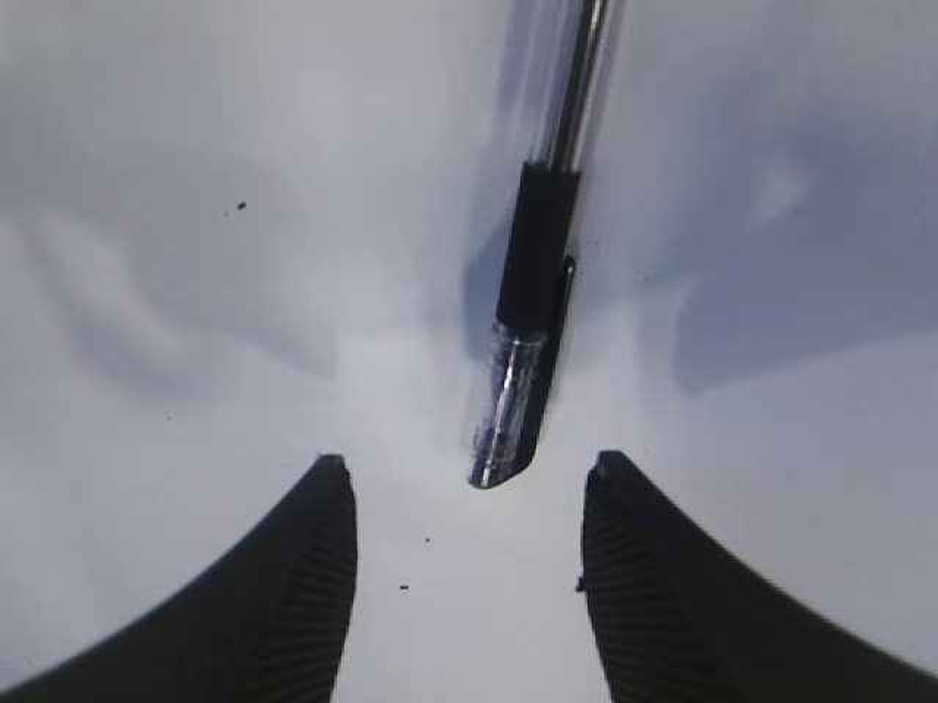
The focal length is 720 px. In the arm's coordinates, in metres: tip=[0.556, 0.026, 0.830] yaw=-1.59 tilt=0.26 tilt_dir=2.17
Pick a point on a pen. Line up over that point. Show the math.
Pen: at (531, 293)
Going straight down, the gripper lands at: (489, 383)
Gap right in the picture ≈ 0.007 m
Gap up in the picture ≈ 0.021 m
Picture right, in the arm's axes = (cos(yaw), sin(yaw)) = (cos(-1.59), sin(-1.59)) = (-0.019, -1.000)
Picture up, in the arm's axes = (-sin(yaw), cos(yaw)) = (1.000, -0.019)
Move = gap right · picture right + gap up · picture up = 0.007 · (-0.019, -1.000) + 0.021 · (1.000, -0.019) = (0.021, -0.007) m
Goal = tip + move = (0.556, 0.026) + (0.021, -0.007) = (0.577, 0.019) m
Distance to move = √(0.021² + (-0.007)²) = 0.022 m
Lined up before the move (within 0.02 m)? 0.022 ≥ 0.02, so no
